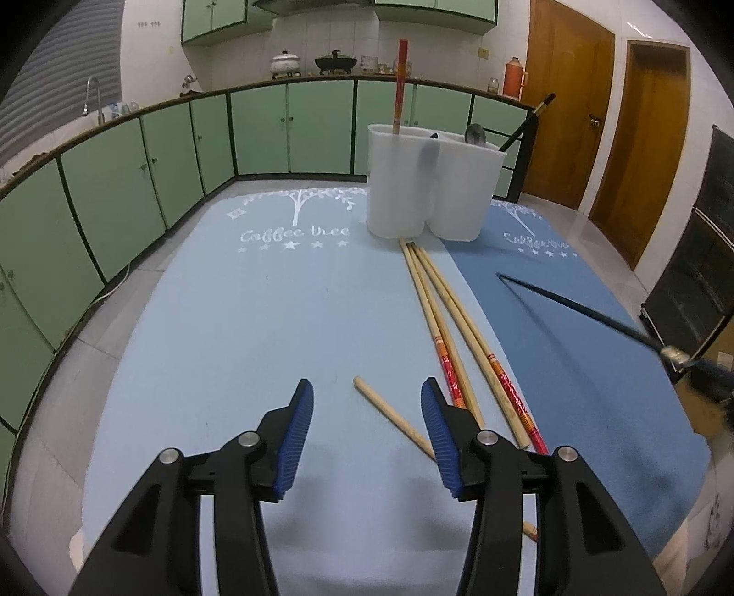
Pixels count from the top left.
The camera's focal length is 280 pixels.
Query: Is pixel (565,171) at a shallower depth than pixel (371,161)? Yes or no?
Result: no
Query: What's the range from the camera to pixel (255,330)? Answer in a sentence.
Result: It's about 0.21 meters away.
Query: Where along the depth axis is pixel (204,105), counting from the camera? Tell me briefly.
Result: 1.22 meters.
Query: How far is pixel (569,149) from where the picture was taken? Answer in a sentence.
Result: The camera is 1.71 meters from pixel (569,149).
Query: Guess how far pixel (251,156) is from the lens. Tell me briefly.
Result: Close to 1.76 meters.
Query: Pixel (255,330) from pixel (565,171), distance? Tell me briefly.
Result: Straight line: 2.85 meters.
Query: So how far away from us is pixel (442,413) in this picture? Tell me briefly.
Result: 0.09 meters from the camera.
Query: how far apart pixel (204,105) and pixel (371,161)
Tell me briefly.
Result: Around 1.85 meters, point to point.
